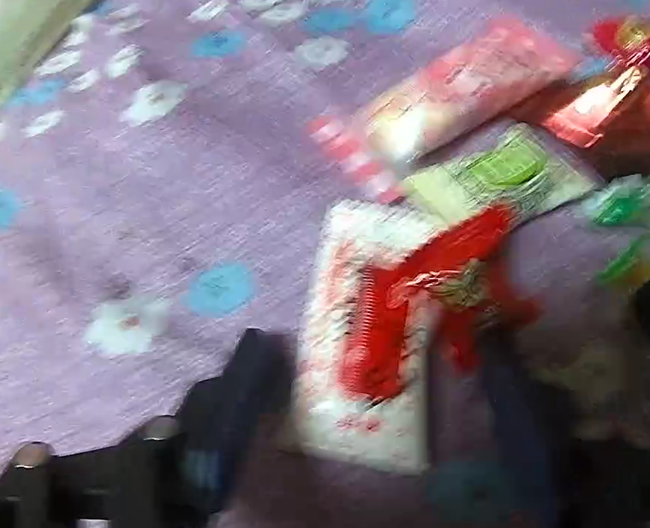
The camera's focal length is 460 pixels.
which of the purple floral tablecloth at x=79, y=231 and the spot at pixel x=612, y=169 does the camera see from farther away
purple floral tablecloth at x=79, y=231
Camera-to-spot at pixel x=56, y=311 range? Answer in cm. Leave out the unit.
14.0
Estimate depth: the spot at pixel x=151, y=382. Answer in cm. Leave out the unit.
12.7
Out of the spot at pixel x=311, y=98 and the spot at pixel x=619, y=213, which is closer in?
spot at pixel x=619, y=213
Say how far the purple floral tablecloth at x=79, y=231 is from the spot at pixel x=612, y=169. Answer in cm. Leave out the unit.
18.5
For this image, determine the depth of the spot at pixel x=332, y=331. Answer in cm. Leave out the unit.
12.0
